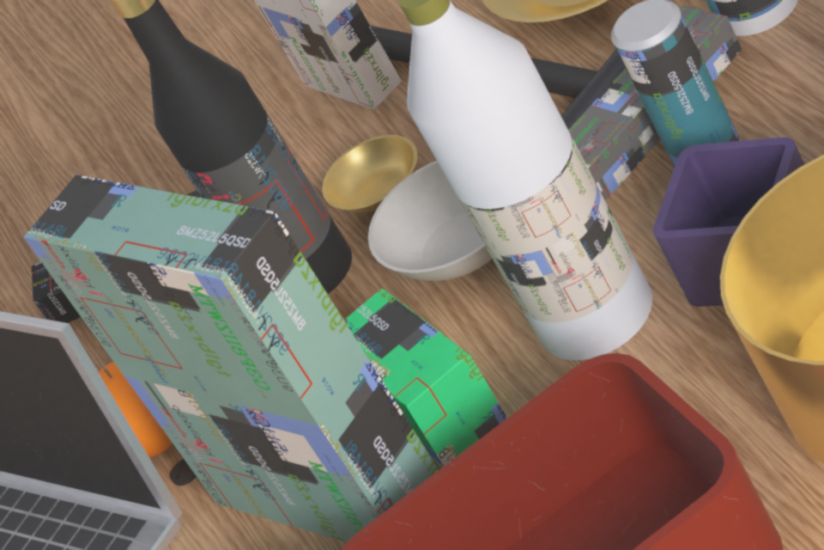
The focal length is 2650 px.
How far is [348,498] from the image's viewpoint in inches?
70.31

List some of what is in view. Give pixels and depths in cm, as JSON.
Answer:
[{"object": "box", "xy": [233, 352], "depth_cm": 170.9}, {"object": "bottle", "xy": [230, 138], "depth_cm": 194.7}]

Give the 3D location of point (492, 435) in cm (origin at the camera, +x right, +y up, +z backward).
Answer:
(5.2, -10.4, -172.9)

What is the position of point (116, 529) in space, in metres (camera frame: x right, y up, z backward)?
(-0.216, -0.186, -1.941)

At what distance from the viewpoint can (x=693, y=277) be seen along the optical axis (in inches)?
72.56

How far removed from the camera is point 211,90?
6.343 ft

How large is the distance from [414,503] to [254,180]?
1.165 feet

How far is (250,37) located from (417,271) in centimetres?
46.6

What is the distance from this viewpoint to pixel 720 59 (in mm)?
2032

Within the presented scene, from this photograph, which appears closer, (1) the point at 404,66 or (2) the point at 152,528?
(2) the point at 152,528

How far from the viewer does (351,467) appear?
175.1cm

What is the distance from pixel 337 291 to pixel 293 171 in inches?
4.20

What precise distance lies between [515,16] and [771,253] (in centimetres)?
48.2

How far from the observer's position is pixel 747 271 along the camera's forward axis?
1735 mm

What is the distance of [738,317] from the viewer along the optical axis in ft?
5.59

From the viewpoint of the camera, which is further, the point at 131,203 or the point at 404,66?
the point at 404,66

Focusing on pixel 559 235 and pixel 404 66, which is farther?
pixel 404 66

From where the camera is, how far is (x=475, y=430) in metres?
1.85
